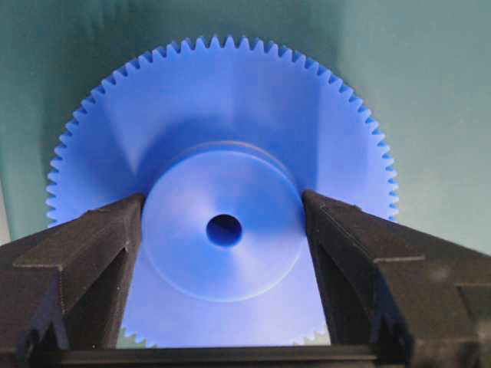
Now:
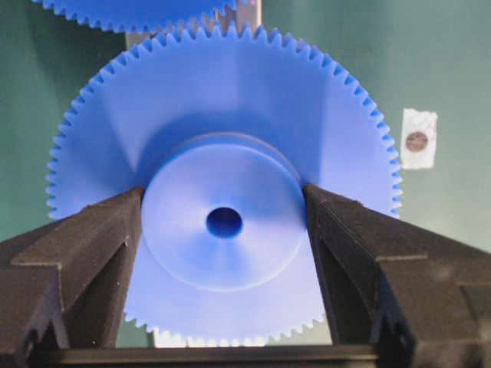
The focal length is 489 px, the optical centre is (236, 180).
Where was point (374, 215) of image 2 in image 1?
on the gripper
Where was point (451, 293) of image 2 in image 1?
on the gripper
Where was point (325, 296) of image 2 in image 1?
moved
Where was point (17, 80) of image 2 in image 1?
out of view
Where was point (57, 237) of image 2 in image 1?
on the gripper
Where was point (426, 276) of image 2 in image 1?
on the gripper
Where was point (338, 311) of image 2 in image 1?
on the gripper
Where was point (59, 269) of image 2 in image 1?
on the gripper
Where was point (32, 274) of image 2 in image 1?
on the gripper
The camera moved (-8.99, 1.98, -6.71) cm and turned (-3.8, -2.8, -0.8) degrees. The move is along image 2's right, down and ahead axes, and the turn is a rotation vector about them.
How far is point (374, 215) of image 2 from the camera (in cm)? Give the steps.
In image 1: it moves with the camera, so can't triangulate
Estimated depth ≈ 12.6 cm
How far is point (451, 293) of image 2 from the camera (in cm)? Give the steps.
In image 1: it moves with the camera, so can't triangulate
Estimated depth ≈ 8.3 cm
